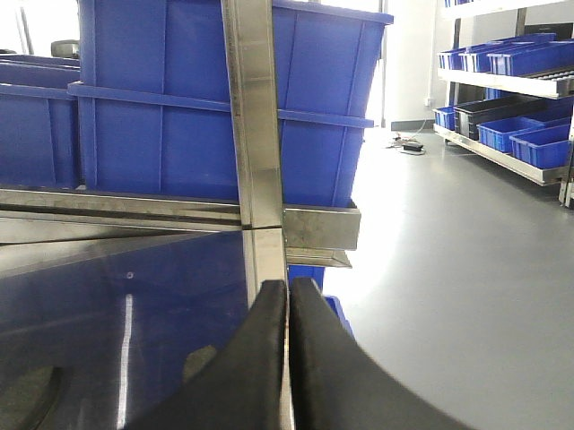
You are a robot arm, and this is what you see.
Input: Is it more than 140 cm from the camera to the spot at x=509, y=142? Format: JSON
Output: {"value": true}
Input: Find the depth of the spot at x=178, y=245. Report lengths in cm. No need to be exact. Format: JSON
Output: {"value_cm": 63}
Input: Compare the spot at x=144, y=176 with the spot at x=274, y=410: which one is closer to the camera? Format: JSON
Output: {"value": "spot at x=274, y=410"}
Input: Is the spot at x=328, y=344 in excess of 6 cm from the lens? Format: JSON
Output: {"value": true}
